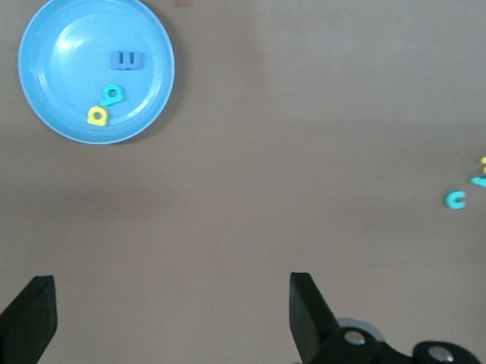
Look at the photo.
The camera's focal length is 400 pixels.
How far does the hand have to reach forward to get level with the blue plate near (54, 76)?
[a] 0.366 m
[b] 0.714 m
[a] 0.366 m
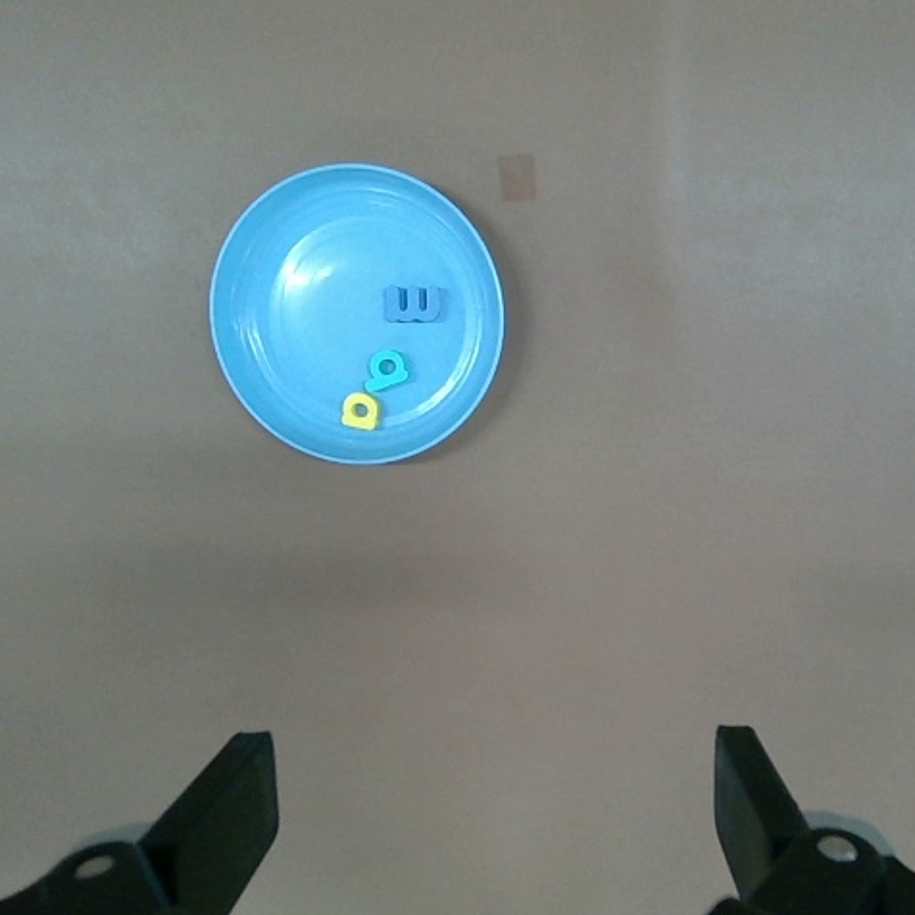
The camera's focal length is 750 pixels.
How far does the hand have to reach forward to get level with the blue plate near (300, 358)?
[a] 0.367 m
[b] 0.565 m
[a] 0.367 m
